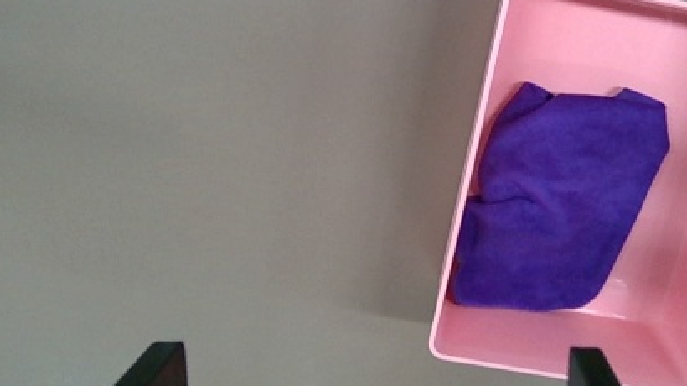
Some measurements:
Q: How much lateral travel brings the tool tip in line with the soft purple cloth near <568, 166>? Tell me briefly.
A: About 0.142 m to the right.
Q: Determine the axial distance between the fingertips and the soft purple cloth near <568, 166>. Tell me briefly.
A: Around 0.417 m forward.
